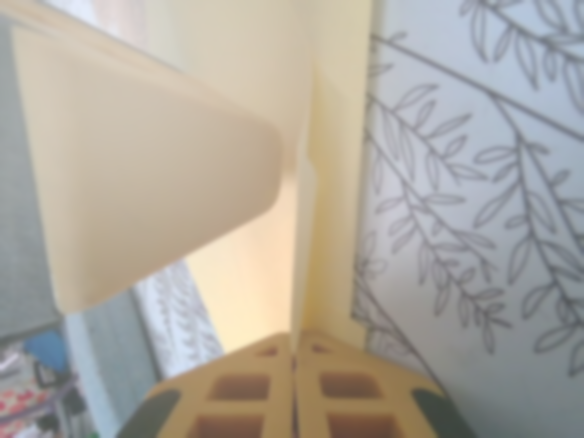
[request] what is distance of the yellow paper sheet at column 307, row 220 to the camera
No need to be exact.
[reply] around 3 inches
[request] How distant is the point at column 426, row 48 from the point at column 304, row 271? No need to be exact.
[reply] around 2 inches
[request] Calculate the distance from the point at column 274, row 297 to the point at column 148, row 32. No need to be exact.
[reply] around 4 inches
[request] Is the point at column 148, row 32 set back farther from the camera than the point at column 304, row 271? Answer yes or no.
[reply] yes
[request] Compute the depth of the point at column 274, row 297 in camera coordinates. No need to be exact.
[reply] around 4 inches
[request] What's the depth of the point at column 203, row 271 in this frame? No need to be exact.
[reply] around 5 inches
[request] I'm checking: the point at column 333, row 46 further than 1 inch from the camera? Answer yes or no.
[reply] yes
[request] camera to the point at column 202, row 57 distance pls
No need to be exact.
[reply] around 4 inches
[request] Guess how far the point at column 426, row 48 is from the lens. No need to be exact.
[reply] around 2 inches
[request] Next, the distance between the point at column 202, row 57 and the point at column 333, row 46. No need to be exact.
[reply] around 2 inches
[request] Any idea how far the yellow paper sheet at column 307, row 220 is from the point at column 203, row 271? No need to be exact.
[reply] around 3 inches
